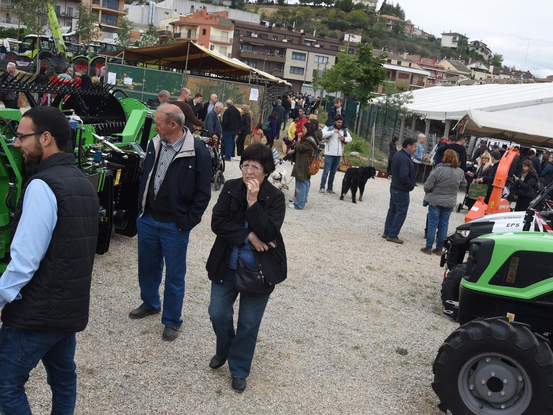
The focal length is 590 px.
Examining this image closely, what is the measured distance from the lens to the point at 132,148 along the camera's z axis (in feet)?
23.7

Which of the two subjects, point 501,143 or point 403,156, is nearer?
point 403,156

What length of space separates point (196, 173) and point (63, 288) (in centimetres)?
223

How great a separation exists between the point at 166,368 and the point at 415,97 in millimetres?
26298

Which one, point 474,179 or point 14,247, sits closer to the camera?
point 14,247

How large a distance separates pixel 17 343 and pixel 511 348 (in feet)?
9.85

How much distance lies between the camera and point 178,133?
470cm

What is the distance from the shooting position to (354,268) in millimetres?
8007

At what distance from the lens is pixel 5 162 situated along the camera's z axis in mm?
5287

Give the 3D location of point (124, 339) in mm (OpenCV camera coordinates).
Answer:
(-1236, 1073, 4769)

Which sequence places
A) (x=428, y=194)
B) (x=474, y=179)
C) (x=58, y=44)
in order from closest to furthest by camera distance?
(x=428, y=194), (x=474, y=179), (x=58, y=44)

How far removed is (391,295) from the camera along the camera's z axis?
7087 mm

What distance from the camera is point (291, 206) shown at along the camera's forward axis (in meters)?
11.5

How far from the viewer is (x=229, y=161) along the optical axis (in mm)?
15505

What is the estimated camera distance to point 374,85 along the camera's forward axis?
25922 millimetres

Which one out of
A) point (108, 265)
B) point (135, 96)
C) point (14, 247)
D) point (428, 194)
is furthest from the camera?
point (135, 96)

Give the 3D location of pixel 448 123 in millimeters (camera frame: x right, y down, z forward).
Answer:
(6478, -3150, 22304)

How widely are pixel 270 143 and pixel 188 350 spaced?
11.4 m

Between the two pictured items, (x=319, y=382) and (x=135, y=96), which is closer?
(x=319, y=382)

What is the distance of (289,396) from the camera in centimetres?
427

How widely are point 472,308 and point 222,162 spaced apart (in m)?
8.03

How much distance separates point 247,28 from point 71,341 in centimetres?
7812

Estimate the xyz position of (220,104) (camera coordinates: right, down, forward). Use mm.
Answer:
(-1397, -2544, 14658)
